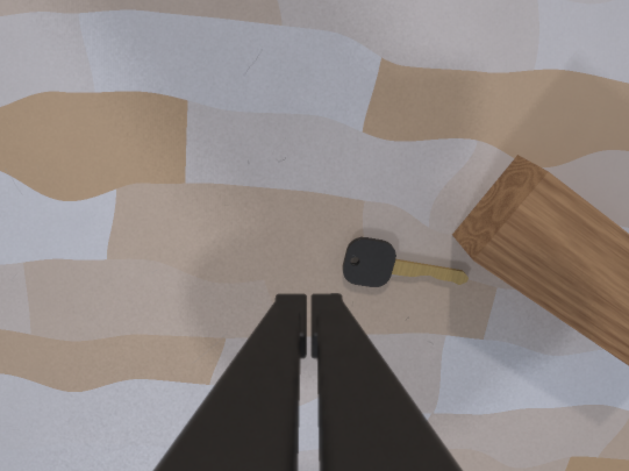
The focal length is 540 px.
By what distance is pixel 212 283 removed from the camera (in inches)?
8.79

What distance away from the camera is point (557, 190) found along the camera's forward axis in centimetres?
19.0

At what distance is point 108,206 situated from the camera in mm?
208

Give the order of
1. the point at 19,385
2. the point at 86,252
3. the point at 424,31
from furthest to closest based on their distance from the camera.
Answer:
the point at 19,385
the point at 86,252
the point at 424,31

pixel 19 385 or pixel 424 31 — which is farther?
pixel 19 385

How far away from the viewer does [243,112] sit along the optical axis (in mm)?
198

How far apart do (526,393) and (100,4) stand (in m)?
0.24

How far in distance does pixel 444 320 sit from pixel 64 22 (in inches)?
7.44

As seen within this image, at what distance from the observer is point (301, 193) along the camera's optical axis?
0.693ft

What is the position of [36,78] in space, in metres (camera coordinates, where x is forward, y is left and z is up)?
(0.189, 0.098, 0.056)

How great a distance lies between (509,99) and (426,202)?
5.0 cm

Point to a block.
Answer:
(578, 265)

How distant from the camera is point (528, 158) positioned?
8.35 inches

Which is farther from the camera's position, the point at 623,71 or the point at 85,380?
the point at 85,380

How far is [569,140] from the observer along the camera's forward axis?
21.0 cm

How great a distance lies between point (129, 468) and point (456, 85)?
0.736 ft

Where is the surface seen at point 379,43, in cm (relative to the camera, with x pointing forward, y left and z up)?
(19.2, -2.4, 6.9)

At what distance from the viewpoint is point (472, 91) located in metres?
0.20

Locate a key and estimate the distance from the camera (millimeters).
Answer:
(386, 264), 222 millimeters
